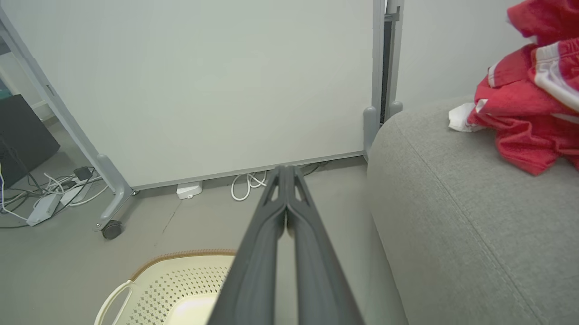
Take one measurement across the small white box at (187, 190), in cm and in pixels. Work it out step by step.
True size ≈ 9.8 cm
Edges: (176, 192), (202, 188)
Size in the image = √((202 − 176)² + (192 − 188)²) = 26 px
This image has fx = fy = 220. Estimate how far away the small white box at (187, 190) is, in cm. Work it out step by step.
Distance from the camera = focal length × true size / size in the image = 220 × 9.8 / 26 = 82.9 cm
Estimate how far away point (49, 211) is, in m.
0.937
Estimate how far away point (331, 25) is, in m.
0.561
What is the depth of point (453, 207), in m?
0.236
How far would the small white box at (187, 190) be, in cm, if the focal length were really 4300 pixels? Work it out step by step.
Distance from the camera = focal length × true size / size in the image = 4300 × 9.8 / 26 = 1620.8 cm
